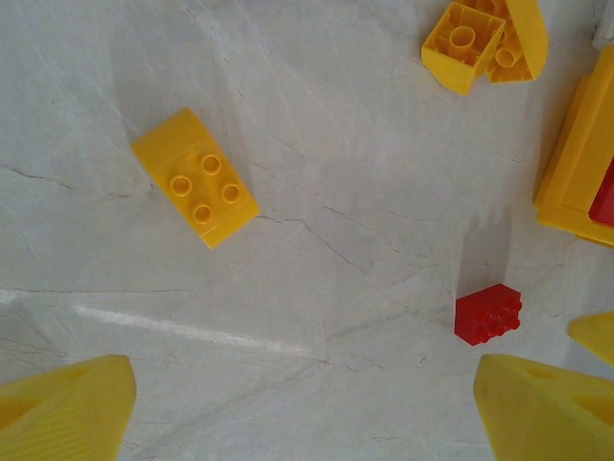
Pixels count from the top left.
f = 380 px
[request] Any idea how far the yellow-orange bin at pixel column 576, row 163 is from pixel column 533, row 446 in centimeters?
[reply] 24.2 cm
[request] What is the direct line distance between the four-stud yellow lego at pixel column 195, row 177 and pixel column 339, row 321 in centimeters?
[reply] 13.7 cm
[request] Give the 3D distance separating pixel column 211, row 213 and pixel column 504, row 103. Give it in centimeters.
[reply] 21.2 cm
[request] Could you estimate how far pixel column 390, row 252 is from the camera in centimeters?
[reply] 25.1 cm
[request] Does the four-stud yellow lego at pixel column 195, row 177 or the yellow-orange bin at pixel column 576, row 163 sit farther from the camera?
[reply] The yellow-orange bin
